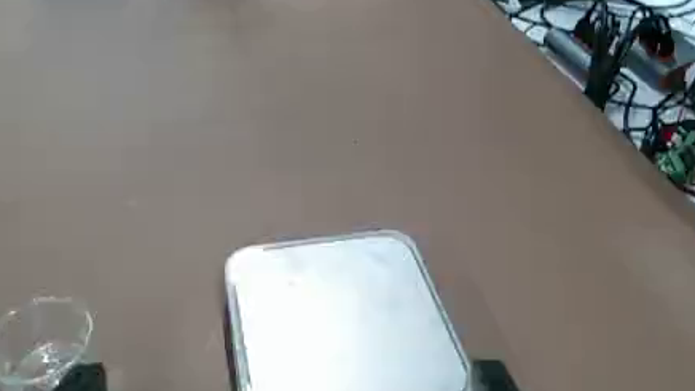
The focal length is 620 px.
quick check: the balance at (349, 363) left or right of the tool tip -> right
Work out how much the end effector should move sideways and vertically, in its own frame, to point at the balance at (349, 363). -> right: 21 mm, down: 105 mm
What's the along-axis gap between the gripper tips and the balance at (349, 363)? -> approx. 216 mm
